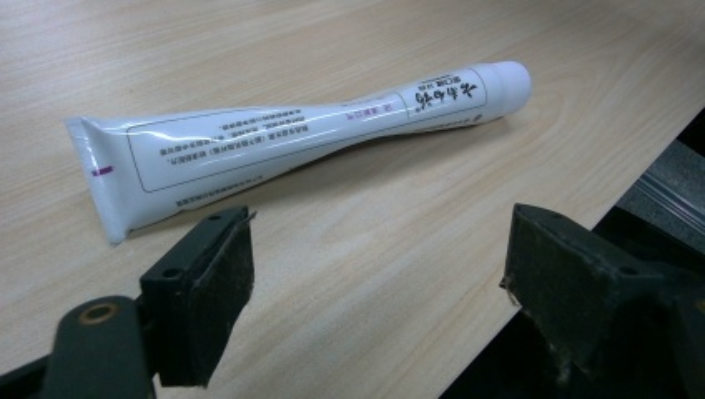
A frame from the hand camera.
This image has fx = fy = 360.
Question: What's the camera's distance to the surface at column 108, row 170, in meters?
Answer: 0.127m.

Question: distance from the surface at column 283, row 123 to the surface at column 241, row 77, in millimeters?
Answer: 67mm.

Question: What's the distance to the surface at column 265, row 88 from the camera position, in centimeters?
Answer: 18.5cm.

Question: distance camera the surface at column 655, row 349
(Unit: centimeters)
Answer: 6.2cm.

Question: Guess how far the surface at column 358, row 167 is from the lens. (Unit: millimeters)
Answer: 166mm.

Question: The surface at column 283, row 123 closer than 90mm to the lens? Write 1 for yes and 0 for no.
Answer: 0

